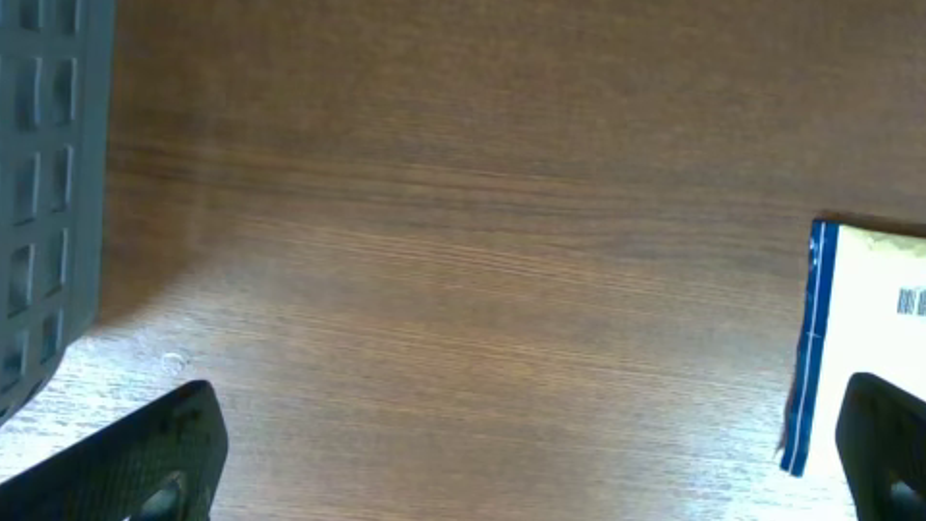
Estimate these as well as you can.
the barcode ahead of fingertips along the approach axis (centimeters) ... 19.6
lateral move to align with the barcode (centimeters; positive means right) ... 20.3
